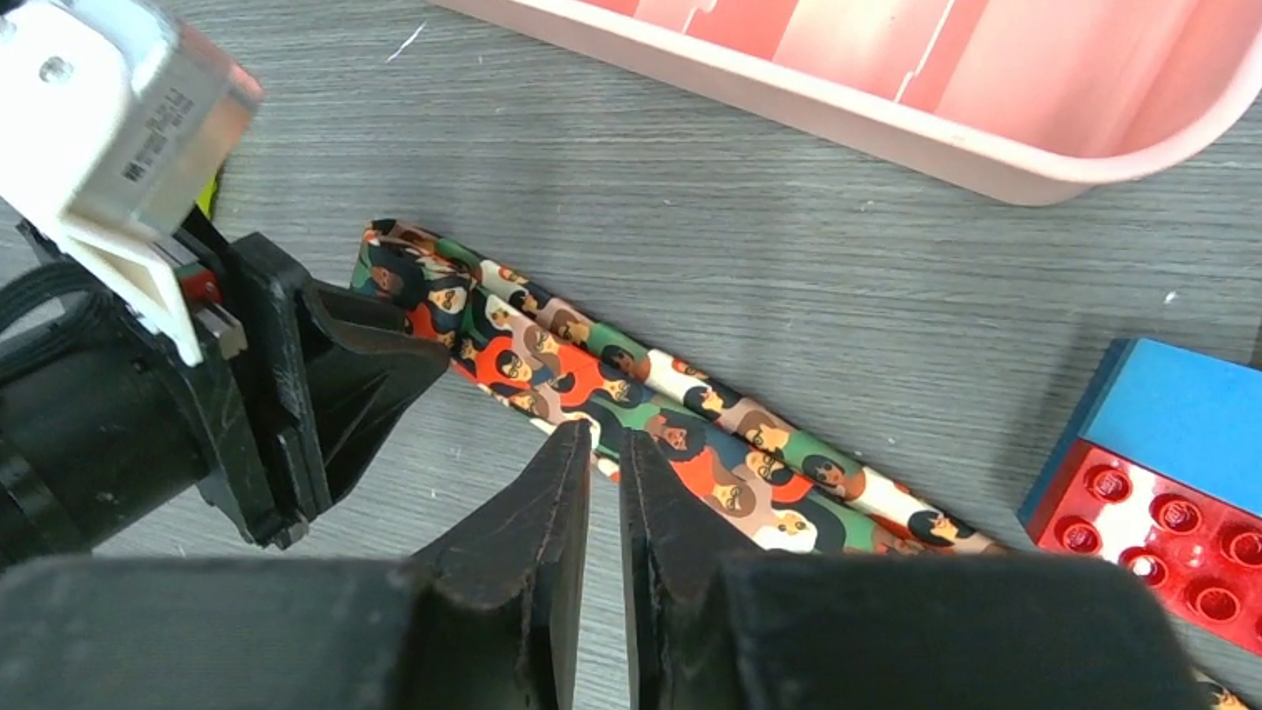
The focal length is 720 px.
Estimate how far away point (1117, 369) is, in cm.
20.3
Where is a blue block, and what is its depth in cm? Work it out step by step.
Location: (1206, 419)
Endpoints: (1194, 487), (1245, 367)
Apparent span = √((1245 − 1194)² + (487 − 367)²) = 130 px
Physical span ≈ 3.2 cm
Depth = focal length × physical span / apparent span = 720 × 3.2 / 130 = 17.7 cm
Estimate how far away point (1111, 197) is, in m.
0.222
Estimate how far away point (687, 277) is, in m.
0.275
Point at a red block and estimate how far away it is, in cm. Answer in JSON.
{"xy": [1226, 567], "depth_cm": 18.1}
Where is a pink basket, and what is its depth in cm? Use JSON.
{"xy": [1034, 77], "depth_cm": 22.8}
